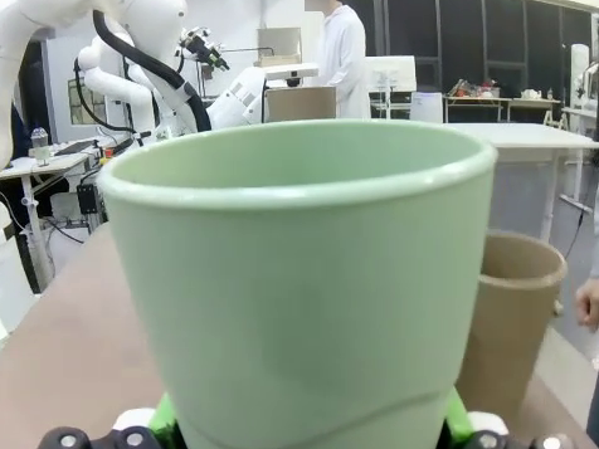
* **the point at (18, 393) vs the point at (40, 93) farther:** point at (40, 93)
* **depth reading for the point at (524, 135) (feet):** 6
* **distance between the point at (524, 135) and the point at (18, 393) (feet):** 7
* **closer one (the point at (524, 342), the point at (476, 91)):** point at (524, 342)
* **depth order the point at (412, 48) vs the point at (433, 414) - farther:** point at (412, 48)
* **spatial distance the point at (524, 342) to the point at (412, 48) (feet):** 22
